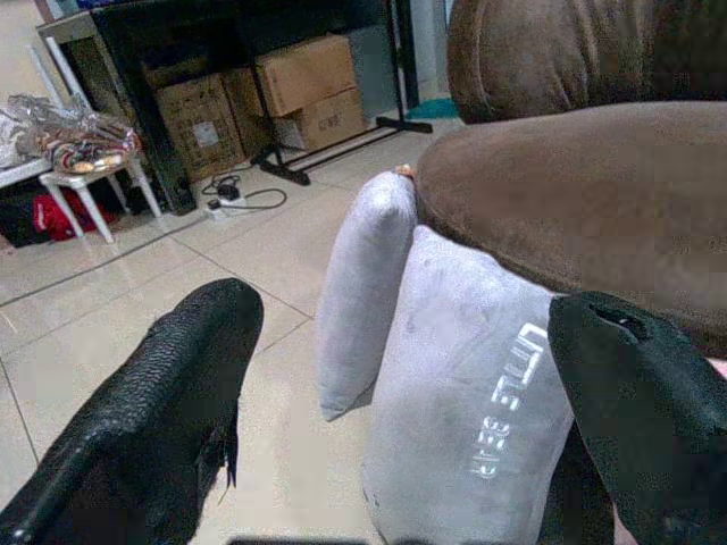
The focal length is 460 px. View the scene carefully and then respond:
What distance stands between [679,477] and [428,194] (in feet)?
2.014

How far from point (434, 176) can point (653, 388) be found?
627 mm

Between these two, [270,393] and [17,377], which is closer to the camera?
[270,393]

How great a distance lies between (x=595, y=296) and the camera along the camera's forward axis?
8.9 centimetres

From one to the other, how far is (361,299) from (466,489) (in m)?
0.337

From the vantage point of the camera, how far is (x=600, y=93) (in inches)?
31.86

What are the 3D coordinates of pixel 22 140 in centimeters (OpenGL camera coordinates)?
(-124.3, 47.2, -163.1)

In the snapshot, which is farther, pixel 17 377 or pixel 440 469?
pixel 17 377

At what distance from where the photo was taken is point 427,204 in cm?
65.8

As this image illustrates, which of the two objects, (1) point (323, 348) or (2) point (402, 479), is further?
(1) point (323, 348)

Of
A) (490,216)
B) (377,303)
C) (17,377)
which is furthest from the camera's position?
(17,377)

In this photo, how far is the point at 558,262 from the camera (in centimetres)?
46.8

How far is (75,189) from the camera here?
60.04 inches

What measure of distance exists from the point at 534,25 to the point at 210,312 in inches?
33.21

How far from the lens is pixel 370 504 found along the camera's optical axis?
23.73 inches

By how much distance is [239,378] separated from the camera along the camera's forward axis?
0.292 feet

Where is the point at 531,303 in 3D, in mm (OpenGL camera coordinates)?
(144, -28, -415)

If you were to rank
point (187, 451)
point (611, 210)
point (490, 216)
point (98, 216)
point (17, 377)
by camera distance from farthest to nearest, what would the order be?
point (98, 216) > point (17, 377) > point (490, 216) > point (611, 210) > point (187, 451)

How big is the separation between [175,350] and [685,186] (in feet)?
1.723

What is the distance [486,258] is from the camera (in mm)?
488

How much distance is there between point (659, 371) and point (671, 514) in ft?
0.067

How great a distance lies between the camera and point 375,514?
594 mm

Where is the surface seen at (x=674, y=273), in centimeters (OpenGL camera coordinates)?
(26.3, -0.1, -39.8)
